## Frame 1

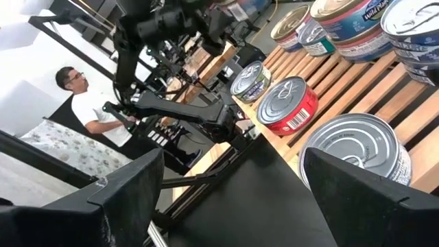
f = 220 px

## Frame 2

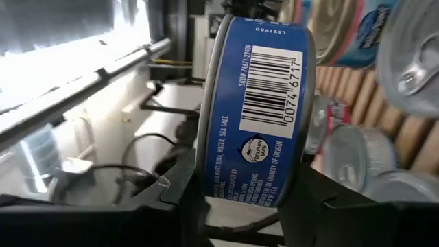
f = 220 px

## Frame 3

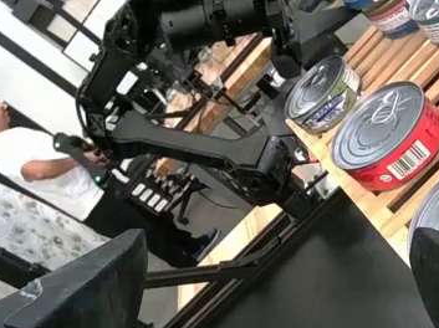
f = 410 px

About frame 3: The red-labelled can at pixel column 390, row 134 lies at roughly 296 millimetres from the camera.
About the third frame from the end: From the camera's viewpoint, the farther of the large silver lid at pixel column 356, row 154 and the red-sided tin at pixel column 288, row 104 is the red-sided tin.
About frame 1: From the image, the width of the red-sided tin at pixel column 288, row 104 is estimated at 76 millimetres.
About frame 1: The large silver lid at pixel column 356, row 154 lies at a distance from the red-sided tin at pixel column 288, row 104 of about 127 millimetres.
